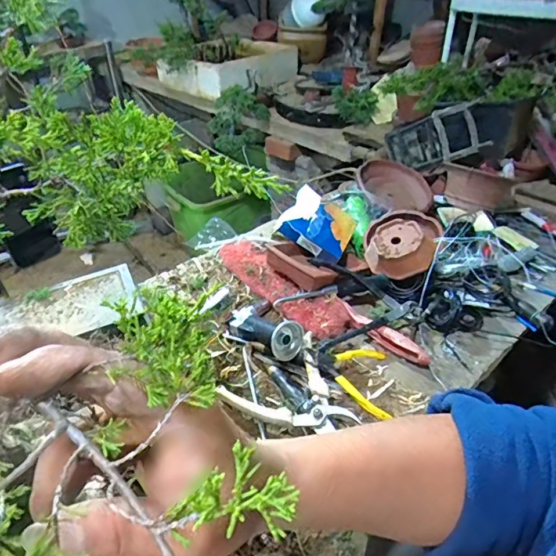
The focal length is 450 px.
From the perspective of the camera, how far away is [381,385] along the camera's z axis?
0.568 meters

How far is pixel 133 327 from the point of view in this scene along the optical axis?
0.608 m

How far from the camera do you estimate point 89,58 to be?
209.4 centimetres

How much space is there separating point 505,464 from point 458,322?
36.0 centimetres

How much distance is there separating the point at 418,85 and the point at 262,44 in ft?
3.144

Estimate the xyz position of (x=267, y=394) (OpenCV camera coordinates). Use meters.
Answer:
(-0.012, 0.143, 0.550)

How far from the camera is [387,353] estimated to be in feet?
1.989

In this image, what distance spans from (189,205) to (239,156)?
13.17 inches

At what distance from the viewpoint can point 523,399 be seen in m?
1.068

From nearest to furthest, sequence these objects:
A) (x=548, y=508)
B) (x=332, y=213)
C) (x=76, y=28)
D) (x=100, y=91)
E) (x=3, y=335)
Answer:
(x=3, y=335)
(x=548, y=508)
(x=332, y=213)
(x=76, y=28)
(x=100, y=91)

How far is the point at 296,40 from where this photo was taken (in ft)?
5.754

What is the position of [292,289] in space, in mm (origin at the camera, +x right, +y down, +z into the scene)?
(22, 18, 673)

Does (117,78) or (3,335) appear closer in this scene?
(3,335)

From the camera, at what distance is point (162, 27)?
5.043 feet

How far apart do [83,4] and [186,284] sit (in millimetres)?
1967

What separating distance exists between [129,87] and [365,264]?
1743 mm

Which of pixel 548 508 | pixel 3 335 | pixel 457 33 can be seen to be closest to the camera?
pixel 3 335

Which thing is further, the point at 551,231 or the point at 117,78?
the point at 117,78

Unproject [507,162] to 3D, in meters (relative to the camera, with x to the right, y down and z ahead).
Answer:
(0.470, -0.237, 0.919)

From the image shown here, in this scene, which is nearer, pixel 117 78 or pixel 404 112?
pixel 404 112

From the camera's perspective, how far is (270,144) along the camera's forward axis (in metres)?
1.479

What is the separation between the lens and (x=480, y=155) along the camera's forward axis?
0.922m

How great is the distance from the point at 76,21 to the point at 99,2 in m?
0.413
